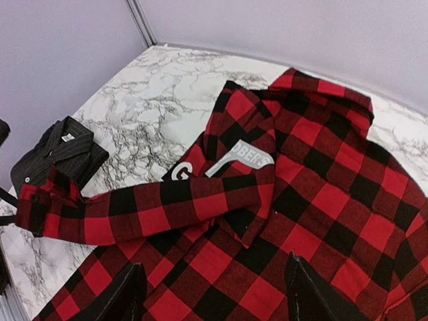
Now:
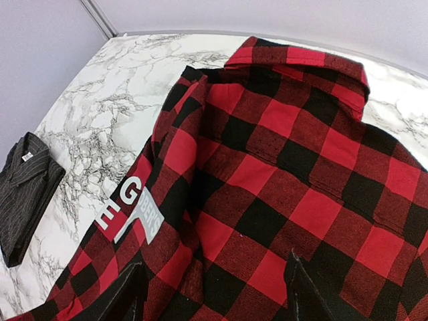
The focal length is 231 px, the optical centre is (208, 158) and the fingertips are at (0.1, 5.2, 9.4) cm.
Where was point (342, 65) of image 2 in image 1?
[356, 97]
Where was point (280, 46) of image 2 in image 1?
[313, 78]
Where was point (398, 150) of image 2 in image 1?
[392, 162]
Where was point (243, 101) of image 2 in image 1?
[279, 115]
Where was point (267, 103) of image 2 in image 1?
[297, 119]
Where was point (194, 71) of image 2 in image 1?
[240, 87]
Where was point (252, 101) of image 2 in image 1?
[286, 116]
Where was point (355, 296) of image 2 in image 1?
[360, 262]
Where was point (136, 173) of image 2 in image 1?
[188, 159]
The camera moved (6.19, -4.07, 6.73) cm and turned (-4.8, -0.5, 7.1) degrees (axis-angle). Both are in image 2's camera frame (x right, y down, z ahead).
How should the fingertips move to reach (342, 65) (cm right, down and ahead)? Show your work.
Match in image 1: (356, 97)
Lens distortion: too large to triangulate
Depth: about 18.2 cm
Right of the camera: about 12.7 cm
Down from the camera: about -8.9 cm
From the fingertips = (right, down, depth) - fingertips = (12.7, -8.9, 18.2) - (0.1, 5.2, 9.4) = (12.6, -14.1, 8.8) cm
Is that point where the fingertips would close? no
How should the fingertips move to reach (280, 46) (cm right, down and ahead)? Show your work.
Match in image 1: (313, 78)
Lens distortion: too large to triangulate
Depth: about 21.4 cm
Right of the camera: about 7.5 cm
Down from the camera: about -11.8 cm
From the fingertips = (right, down, depth) - fingertips = (7.5, -11.8, 21.4) - (0.1, 5.2, 9.4) = (7.4, -17.0, 12.0) cm
Is that point where the fingertips would close? no
